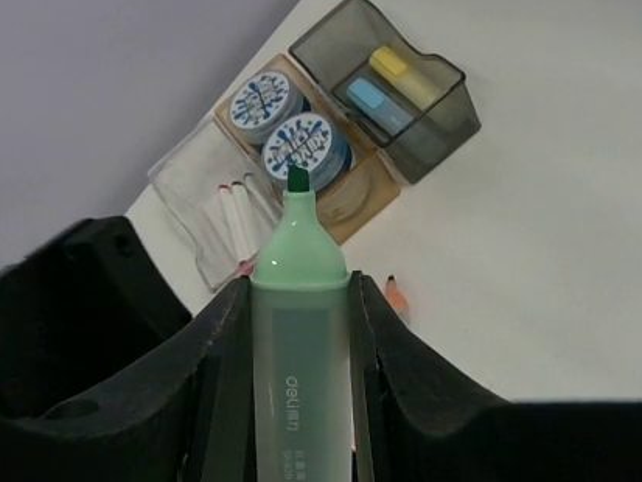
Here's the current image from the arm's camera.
I'd like the distance from the camera to point column 628, row 34. Roughly is fine. Answer in a sentence.
Point column 628, row 34 is at a depth of 46 cm.
How far away does the grey box at column 425, row 115 sit from the point where this was shot? Roughly is fine. Answer in a sentence.
In camera coordinates, the grey box at column 425, row 115 has a depth of 43 cm.
How long would a straight line from the green highlighter at column 294, row 428 to the grey box at column 425, row 115 be? Roughly is fine. Answer in a sentence.
The Euclidean distance from the green highlighter at column 294, row 428 to the grey box at column 425, row 115 measures 33 cm.
Please report the distance between the lens and the green highlighter at column 294, row 428. Roughly is fine. Answer in a sentence.
Judging by eye, the green highlighter at column 294, row 428 is 15 cm from the camera.
Could you estimate how far point column 613, row 61 is from the camera? Roughly is fine. Answer in a sentence.
In camera coordinates, point column 613, row 61 has a depth of 45 cm.
Which of point column 125, row 210 or point column 436, row 204 is the shorter distance from the camera? Answer in a sentence.
Of point column 125, row 210 and point column 436, row 204, the camera is closer to point column 436, row 204.
For this image, determine the depth of point column 280, row 286. Roughly is fine. Answer in a sentence.
The range from the camera to point column 280, row 286 is 14 cm.
